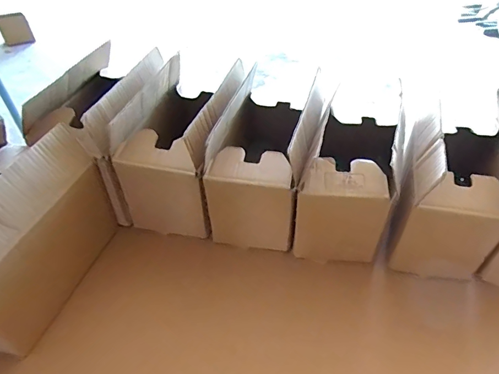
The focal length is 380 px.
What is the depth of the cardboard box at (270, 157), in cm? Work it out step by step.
Edge pixels: (318, 69), (265, 249)
Actual size ≈ 32.5 cm
Size in the image = sqrt((318 - 265)^2 + (249 - 69)^2) = 188 px
Distance from the camera = focal length * actual size / size in the image = 380 * 32.5 / 188 = 65.7 cm
